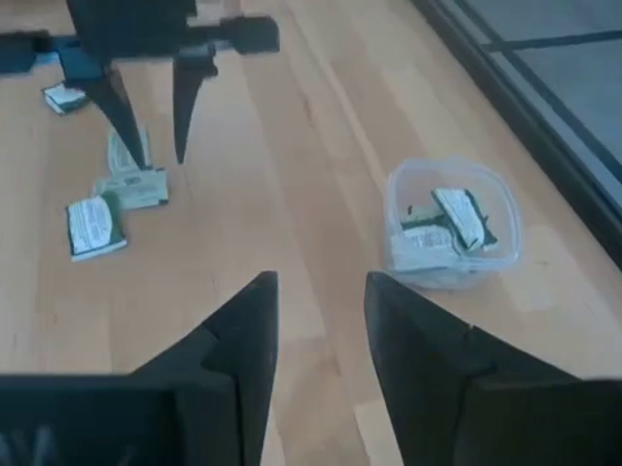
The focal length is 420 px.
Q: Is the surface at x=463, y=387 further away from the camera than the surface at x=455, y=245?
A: no
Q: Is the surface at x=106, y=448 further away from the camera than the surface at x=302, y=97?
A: no
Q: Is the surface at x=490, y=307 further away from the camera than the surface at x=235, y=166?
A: no
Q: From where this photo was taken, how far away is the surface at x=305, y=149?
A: 37.5 cm
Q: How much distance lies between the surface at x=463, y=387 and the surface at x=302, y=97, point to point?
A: 38.7 cm
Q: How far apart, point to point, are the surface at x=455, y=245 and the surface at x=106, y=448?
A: 26.7 cm
